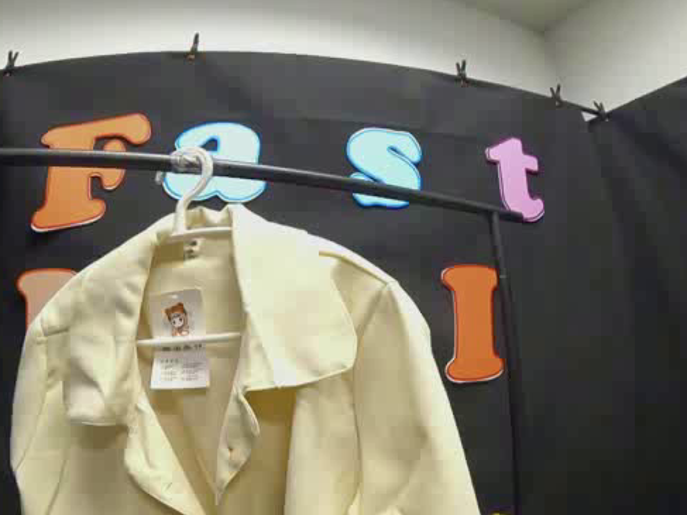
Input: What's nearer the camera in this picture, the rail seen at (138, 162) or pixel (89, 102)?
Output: The rail seen at (138, 162)
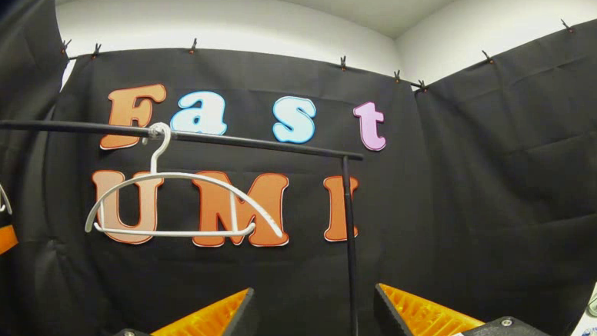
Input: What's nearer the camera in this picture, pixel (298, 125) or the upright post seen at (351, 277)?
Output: The upright post seen at (351, 277)
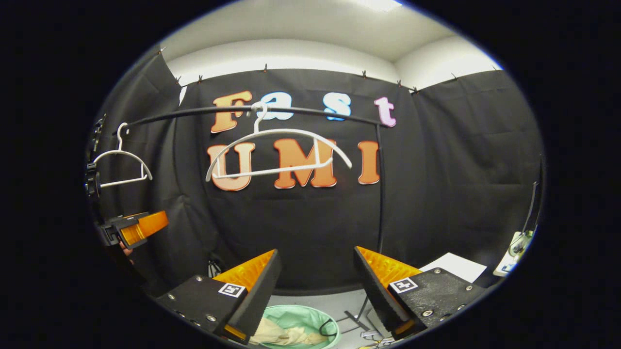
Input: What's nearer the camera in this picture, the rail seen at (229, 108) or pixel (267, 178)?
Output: The rail seen at (229, 108)
